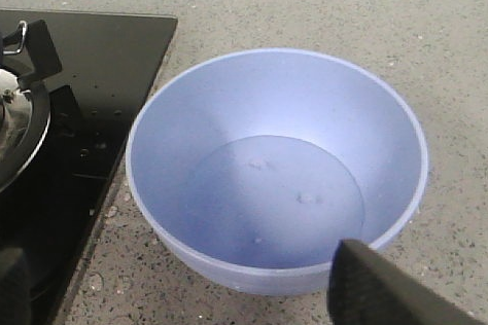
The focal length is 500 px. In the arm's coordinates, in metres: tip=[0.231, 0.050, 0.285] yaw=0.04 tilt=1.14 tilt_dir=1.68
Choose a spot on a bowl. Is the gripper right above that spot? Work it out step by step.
Bowl: pixel (269, 154)
Where the gripper would land: below the picture
Offset right in the picture ~ 0.038 m
Offset up in the picture ~ 0.165 m
Picture right, in the arm's axes = (cos(yaw), sin(yaw)) = (cos(0.04), sin(0.04)) = (0.999, 0.040)
Picture up, in the arm's axes = (-sin(yaw), cos(yaw)) = (-0.040, 0.999)
Move = offset right * picture right + offset up * picture up = 0.038 * (0.999, 0.040) + 0.165 * (-0.040, 0.999) = (0.031, 0.166) m
Goal = tip + move = (0.231, 0.050) + (0.031, 0.166) = (0.262, 0.216) m
Length of the move = sqrt(0.031**2 + 0.166**2) = 0.169 m
Lined up (within 0.02 m)? 0.169 >= 0.02, so no
